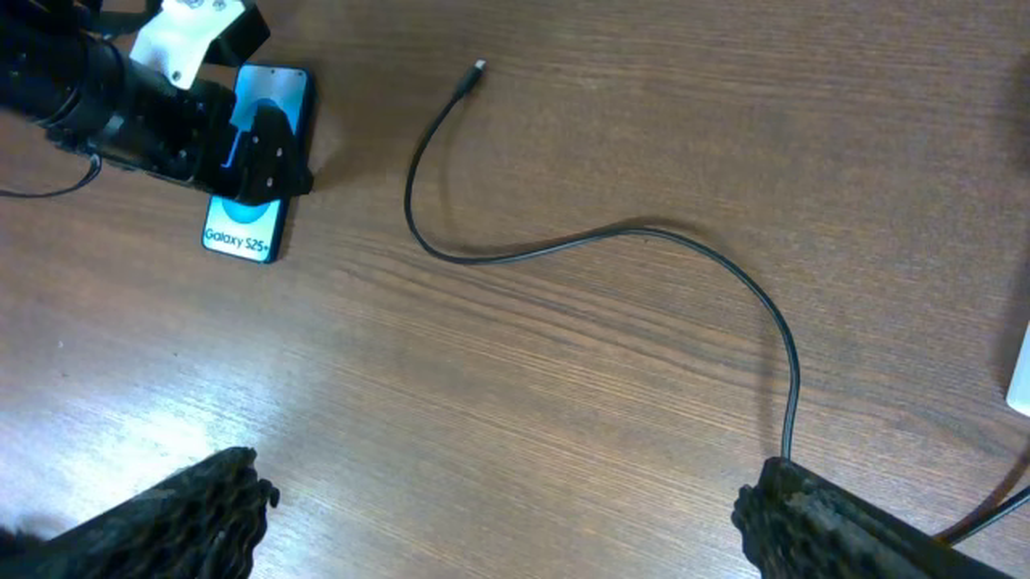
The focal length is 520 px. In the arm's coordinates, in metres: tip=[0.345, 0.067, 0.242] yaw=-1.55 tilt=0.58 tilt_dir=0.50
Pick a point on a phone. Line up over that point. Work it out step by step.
Phone: pixel (245, 227)
Spot straight below the gripper: (623, 372)
Gap right in the image ≈ -0.300 m
Gap up in the image ≈ 0.107 m
Image right, in the arm's axes = (cos(yaw), sin(yaw)) = (cos(-1.55), sin(-1.55)) = (0.021, -1.000)
Image up, in the arm's axes = (-sin(yaw), cos(yaw)) = (1.000, 0.021)
Move = gap right · image right + gap up · image up = -0.300 · (0.021, -1.000) + 0.107 · (1.000, 0.021) = (0.101, 0.302) m
New position = tip + move = (0.345, 0.067) + (0.101, 0.302) = (0.446, 0.369) m
Distance to move = √(0.101² + 0.302²) = 0.318 m
Lined up to begin with (within 0.02 m)? 0.318 ≥ 0.02, so no
